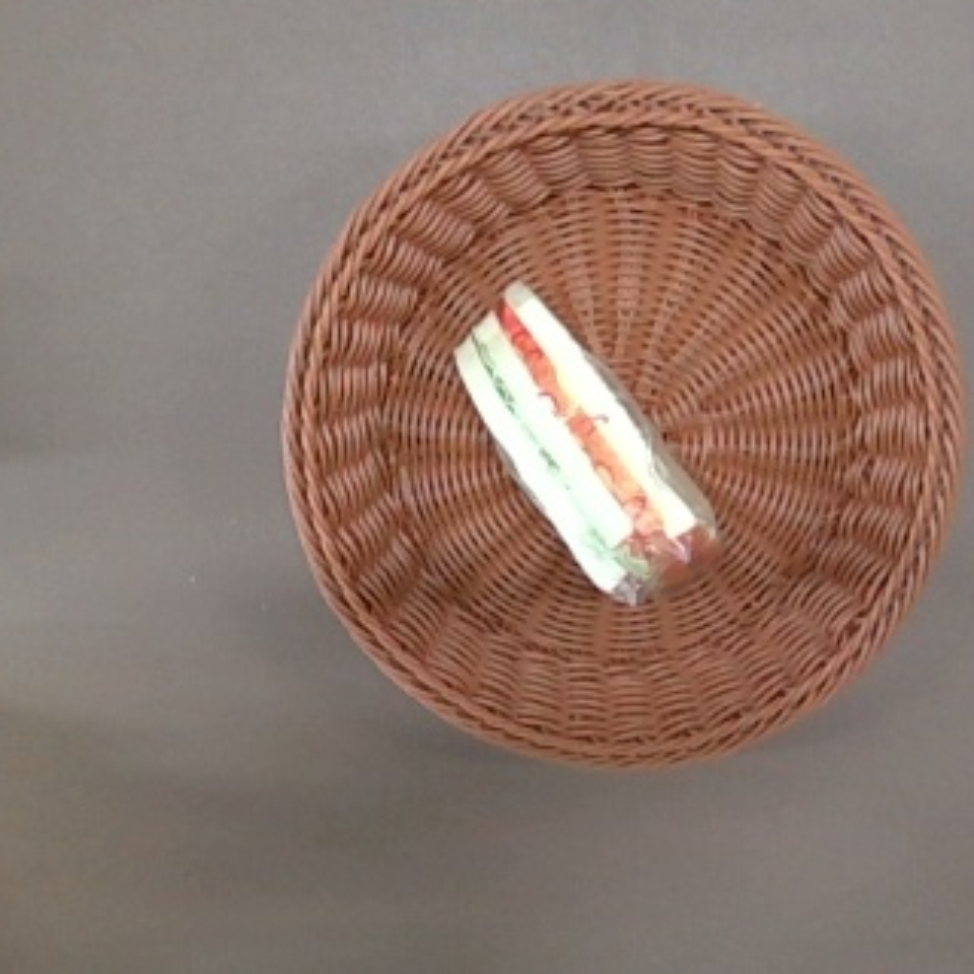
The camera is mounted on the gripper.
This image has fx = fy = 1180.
Check whether the width of the round reddish-brown basket is under 60 cm. Write 1 for yes and 0 for no.
1

What's the spatial distance between the sandwich at (588, 445) and the round reddish-brown basket at (838, 579) (cm)? Roughly is fine. Leave out the unit.
15

From this vantage point, how far off is the round reddish-brown basket (cm)? Roughly is fine. Leave out the unit.
55

